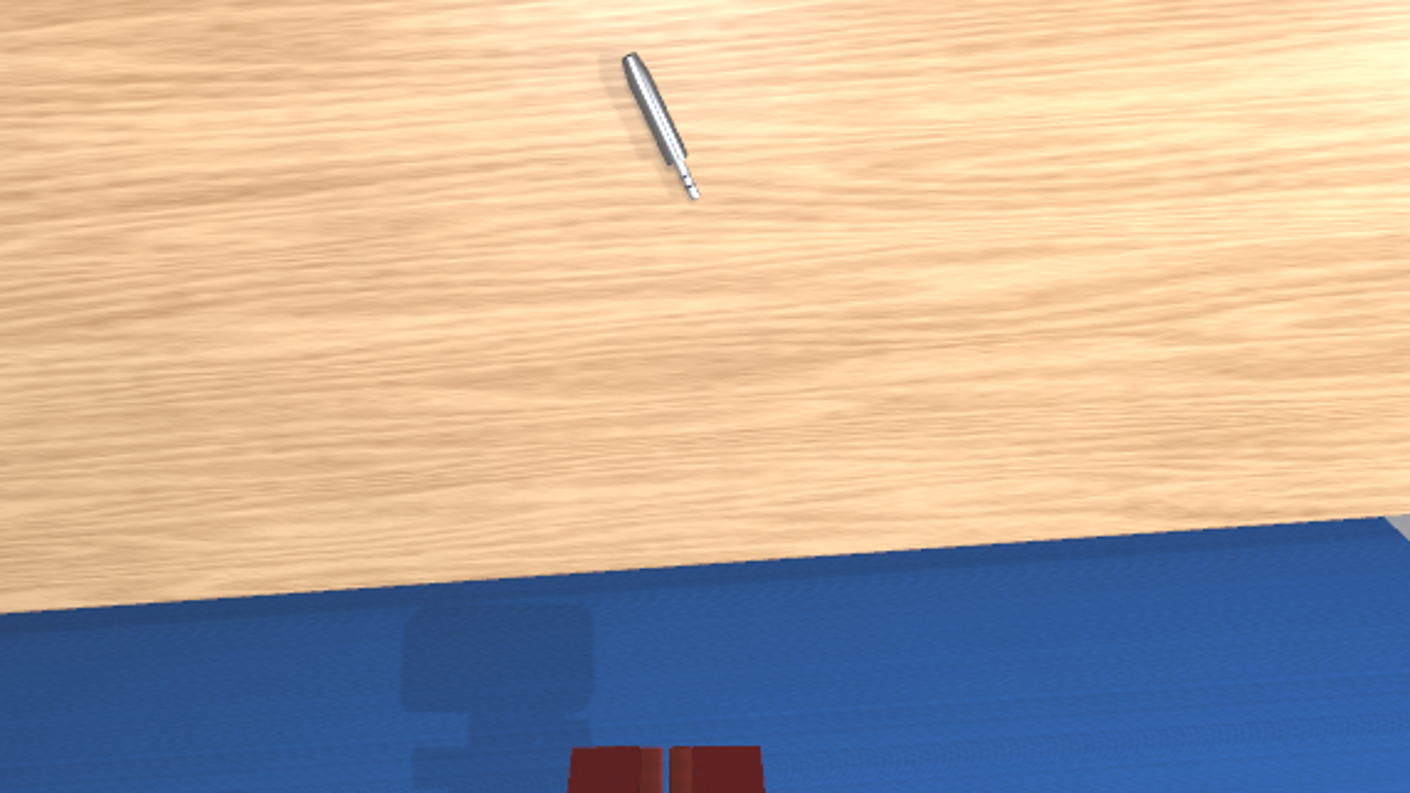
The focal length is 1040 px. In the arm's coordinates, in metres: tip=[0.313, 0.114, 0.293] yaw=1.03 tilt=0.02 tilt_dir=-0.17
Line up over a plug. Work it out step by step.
Plug: at (658, 119)
Going straight down, the gripper lands at: (660, 119)
Error right in the image ≈ -0.001 m
Error up in the image ≈ -0.001 m
Image right, in the arm's axes = (cos(yaw), sin(yaw)) = (cos(1.03), sin(1.03)) = (0.515, 0.857)
Image up, in the arm's axes = (-sin(yaw), cos(yaw)) = (-0.857, 0.515)
Move = error right × image right + error up × image up = -0.001 × (0.515, 0.857) + (-0.001) × (-0.857, 0.515) = (0.000, -0.001) m
New position = tip + move = (0.313, 0.114) + (0.000, -0.001) = (0.313, 0.113) m
Length of the move = √(0.000² + (-0.001)²) = 0.001 m
Lined up already (within 0.02 m)? 0.001 < 0.02, so yes
